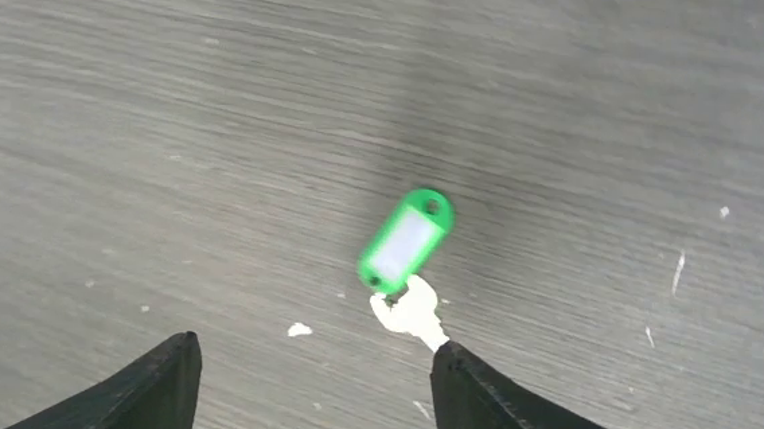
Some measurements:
Ignoring left-right and up-down, how far ahead of the fingers along the gripper's axis is the green-tagged key (centimeters)? Number only. -> 8.6
How far do I need to slide sideways to line up with the green-tagged key (centimeters)? -> right 4.1
